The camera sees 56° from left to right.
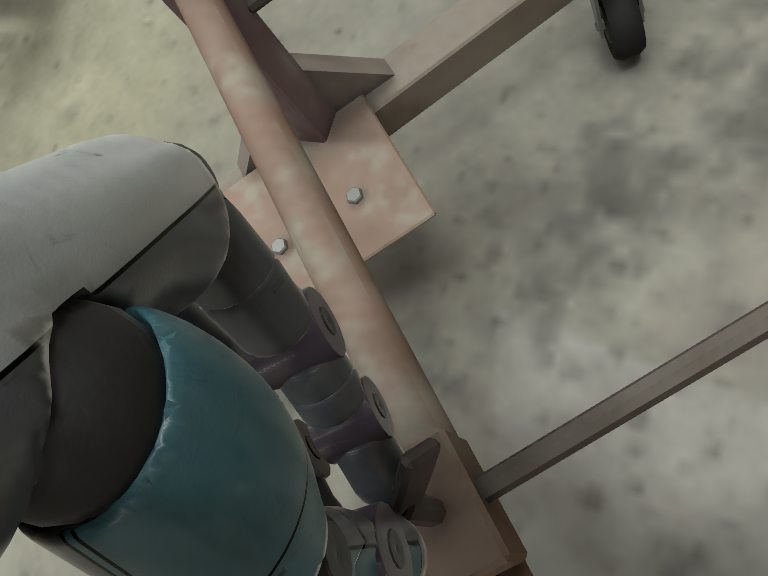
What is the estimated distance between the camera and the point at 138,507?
94mm

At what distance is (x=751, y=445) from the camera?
0.525m

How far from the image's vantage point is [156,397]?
0.096m

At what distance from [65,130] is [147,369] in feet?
3.021

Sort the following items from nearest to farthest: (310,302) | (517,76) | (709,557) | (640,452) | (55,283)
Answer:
(55,283), (310,302), (709,557), (640,452), (517,76)

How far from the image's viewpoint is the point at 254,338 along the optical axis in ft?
0.592

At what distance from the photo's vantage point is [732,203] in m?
0.584

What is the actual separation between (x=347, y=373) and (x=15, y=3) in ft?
3.540

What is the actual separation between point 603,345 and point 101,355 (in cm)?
54.0

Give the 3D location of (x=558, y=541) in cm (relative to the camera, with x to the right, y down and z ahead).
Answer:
(13.3, 19.3, 55.3)

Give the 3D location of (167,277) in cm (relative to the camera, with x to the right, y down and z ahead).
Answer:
(-3.6, -0.2, 12.2)

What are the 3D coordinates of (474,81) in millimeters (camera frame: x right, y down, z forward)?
(89, -202, 711)

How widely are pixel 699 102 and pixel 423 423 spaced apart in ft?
1.548

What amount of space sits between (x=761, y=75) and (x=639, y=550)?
40.0 centimetres

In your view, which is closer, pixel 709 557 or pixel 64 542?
pixel 64 542

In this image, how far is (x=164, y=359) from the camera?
0.098 m

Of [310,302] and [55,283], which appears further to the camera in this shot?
[310,302]

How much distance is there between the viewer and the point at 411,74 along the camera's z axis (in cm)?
57.3

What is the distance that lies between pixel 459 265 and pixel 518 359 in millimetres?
103

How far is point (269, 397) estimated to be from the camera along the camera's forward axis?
11.3 centimetres

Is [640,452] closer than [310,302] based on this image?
No

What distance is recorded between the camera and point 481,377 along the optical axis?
61.5 centimetres

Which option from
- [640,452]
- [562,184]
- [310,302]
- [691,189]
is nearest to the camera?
[310,302]
